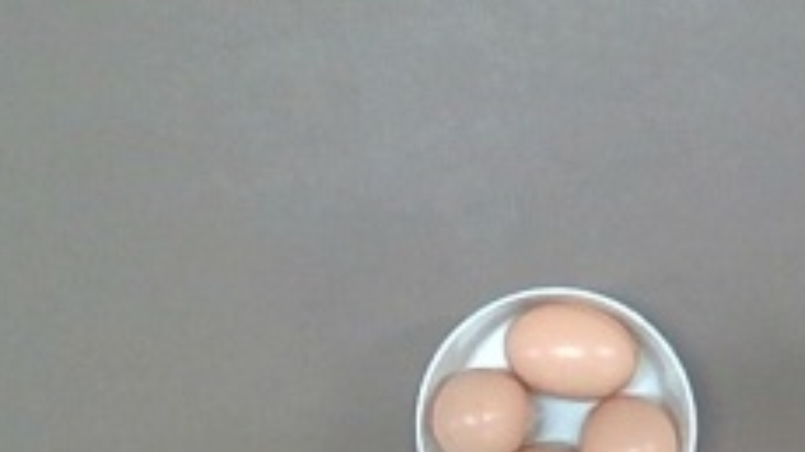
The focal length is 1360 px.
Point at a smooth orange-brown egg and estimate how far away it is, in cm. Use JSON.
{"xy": [631, 446], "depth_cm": 56.8}
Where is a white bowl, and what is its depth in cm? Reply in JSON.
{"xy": [477, 341], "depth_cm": 59.4}
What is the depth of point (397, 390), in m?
0.620
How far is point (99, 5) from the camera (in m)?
0.597
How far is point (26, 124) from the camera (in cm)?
60.5
